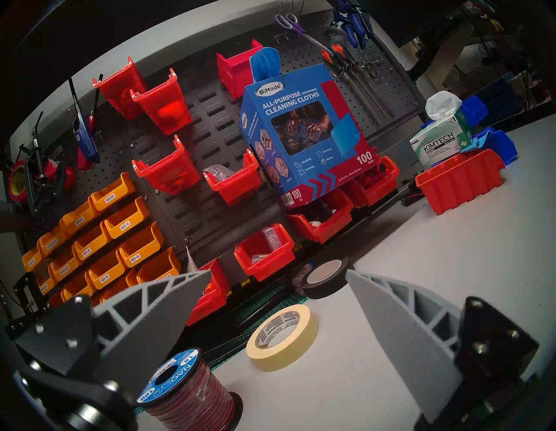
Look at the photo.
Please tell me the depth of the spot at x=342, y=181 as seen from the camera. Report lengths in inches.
15.4 in from the camera.

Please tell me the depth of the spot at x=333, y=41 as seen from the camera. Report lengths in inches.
25.5 in from the camera.

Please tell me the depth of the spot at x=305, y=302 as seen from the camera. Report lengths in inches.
15.8 in from the camera.

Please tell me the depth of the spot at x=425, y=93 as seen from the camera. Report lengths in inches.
31.5 in from the camera.

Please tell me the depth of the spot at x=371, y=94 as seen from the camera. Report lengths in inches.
25.3 in from the camera.

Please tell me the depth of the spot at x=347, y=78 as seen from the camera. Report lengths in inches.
24.6 in from the camera.

